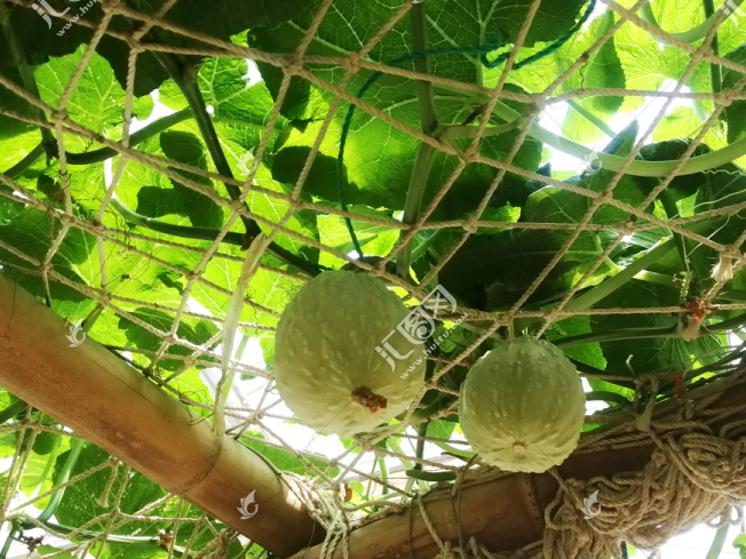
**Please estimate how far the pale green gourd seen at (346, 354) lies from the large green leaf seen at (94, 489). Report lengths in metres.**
0.844m.

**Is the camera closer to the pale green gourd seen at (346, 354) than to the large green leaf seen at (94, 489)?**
Yes.

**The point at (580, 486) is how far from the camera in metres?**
0.991m.

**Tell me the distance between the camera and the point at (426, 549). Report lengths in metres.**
1.085m.

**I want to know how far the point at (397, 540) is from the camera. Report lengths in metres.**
1.105m.

